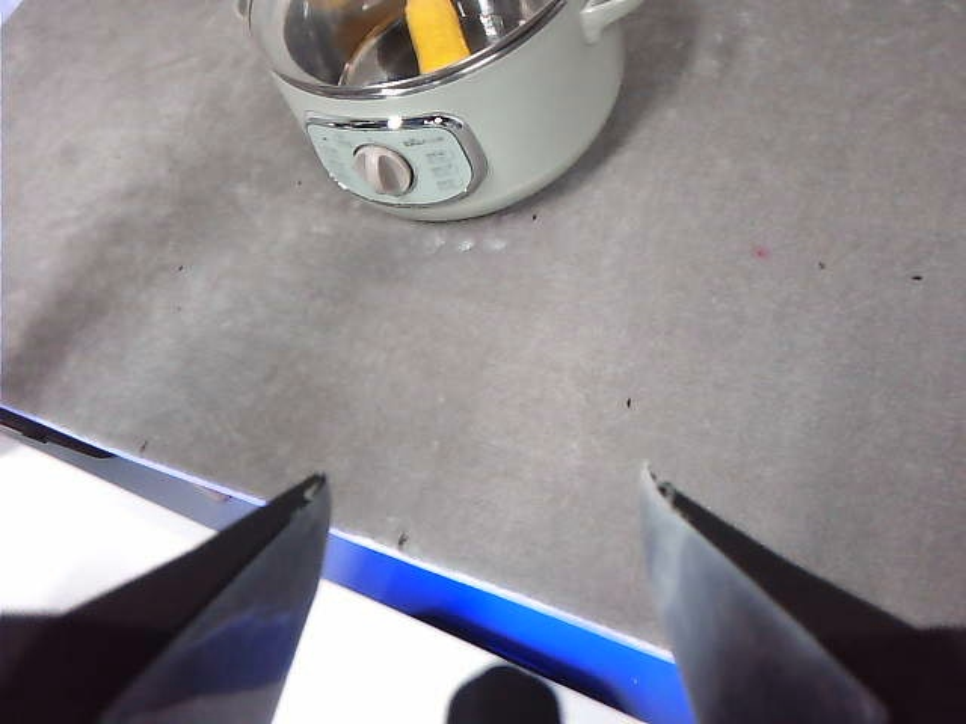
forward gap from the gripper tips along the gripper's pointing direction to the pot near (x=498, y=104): 33.3cm
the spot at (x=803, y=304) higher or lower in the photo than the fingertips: higher
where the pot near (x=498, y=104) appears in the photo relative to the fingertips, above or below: above
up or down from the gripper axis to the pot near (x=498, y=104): up
